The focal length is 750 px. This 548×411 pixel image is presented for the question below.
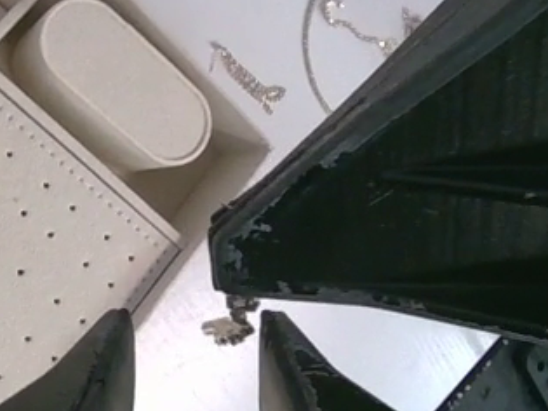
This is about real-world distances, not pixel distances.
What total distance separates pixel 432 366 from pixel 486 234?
0.34m

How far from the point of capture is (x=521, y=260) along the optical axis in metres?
0.12

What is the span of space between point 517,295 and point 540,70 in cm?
3.8

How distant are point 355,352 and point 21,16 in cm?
25.8

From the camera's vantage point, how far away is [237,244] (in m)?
0.13

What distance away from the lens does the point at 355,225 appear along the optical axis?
0.13 m

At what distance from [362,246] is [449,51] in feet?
0.12

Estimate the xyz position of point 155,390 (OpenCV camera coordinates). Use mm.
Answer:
(-58, 90, 355)

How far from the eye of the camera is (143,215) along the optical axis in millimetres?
269

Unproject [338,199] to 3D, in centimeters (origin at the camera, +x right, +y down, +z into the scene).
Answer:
(1.0, -0.1, 12.5)

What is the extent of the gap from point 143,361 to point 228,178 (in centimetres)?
11.6

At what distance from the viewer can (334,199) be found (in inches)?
4.94

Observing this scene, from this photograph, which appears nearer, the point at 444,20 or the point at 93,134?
the point at 444,20

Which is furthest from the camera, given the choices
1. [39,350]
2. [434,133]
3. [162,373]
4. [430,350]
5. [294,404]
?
[430,350]

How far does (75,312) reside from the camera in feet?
0.84

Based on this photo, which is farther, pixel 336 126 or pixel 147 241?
pixel 147 241

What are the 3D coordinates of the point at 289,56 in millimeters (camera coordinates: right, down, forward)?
(7, -77, 394)

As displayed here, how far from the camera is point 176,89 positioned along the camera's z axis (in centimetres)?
26.7

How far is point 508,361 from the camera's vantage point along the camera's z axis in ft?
1.58

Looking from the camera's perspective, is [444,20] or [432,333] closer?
[444,20]

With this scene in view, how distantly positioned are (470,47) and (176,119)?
170 mm

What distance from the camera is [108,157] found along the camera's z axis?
0.27m

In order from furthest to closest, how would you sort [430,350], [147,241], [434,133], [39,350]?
[430,350]
[147,241]
[39,350]
[434,133]
